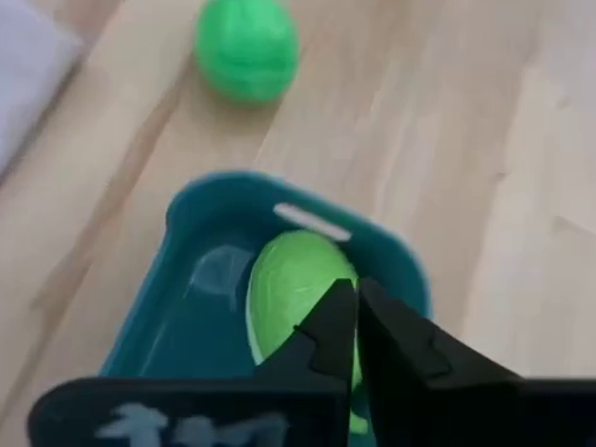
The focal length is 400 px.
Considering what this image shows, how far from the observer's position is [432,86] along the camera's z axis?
247 mm

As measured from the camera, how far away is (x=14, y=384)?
163 mm

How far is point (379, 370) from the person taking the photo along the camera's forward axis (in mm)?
77

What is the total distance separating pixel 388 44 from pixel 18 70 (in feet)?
0.633

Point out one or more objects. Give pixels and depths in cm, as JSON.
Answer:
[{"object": "pale yellow-green fruit", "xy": [289, 288], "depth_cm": 15.0}]

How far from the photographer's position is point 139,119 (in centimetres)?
19.6

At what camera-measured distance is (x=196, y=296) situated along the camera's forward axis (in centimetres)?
18.4

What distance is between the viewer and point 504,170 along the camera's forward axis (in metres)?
0.248

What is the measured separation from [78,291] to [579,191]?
30.0cm

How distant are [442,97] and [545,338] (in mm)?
158

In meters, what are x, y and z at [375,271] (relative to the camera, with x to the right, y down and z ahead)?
(0.032, 0.019, 0.162)

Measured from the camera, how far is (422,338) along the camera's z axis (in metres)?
0.068

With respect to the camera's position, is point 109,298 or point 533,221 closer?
point 109,298

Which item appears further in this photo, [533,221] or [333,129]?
[533,221]

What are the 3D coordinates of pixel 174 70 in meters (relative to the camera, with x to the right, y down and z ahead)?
(-0.063, -0.078, 0.206)

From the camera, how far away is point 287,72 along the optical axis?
0.190 m

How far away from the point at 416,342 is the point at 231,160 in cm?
15.6
